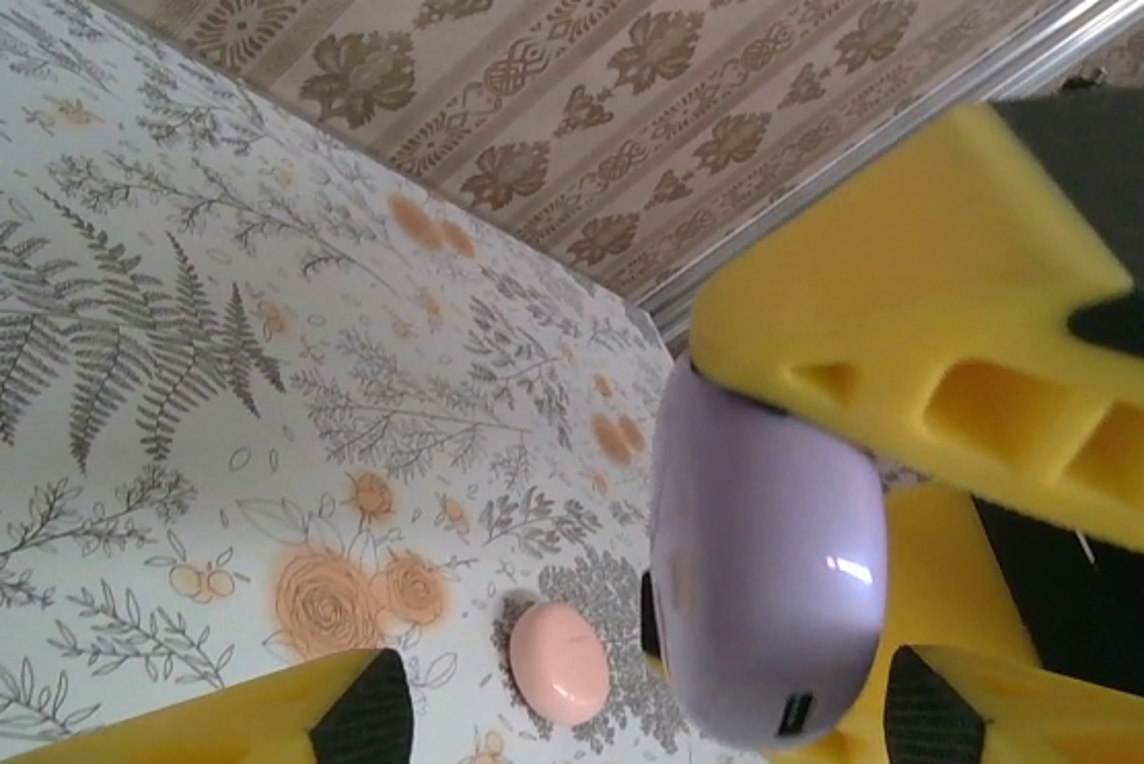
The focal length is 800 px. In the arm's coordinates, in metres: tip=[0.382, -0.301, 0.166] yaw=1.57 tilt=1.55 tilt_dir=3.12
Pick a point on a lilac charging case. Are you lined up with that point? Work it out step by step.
Lilac charging case: at (770, 513)
Going straight down, the gripper lands at: (648, 684)
Gap right in the picture ≈ -0.013 m, ignoring height (the point only appears right of the landing spot because of the viewpoint)
Gap up in the picture ≈ -0.004 m
Picture right, in the arm's axes = (cos(yaw), sin(yaw)) = (cos(1.57), sin(1.57)) = (0.001, 1.000)
Picture up, in the arm's axes = (-sin(yaw), cos(yaw)) = (-1.000, 0.001)
Move = gap right · picture right + gap up · picture up = -0.013 · (0.001, 1.000) + (-0.004) · (-1.000, 0.001) = (0.004, -0.013) m
Target = tip + move = (0.382, -0.301) + (0.004, -0.013) = (0.386, -0.314) m
Length of the move = √(0.004² + (-0.013)²) = 0.014 m
Lined up (within 0.02 m)? 0.014 < 0.02, so yes
